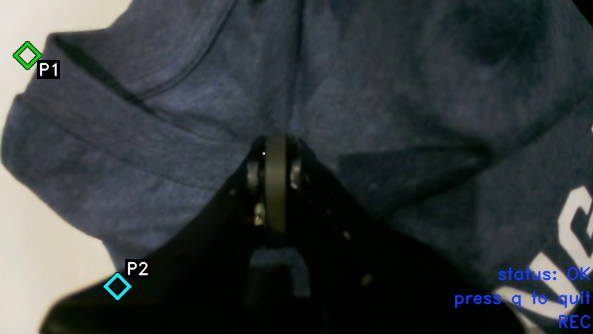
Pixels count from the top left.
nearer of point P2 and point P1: point P2
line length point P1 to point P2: 15 centimeters
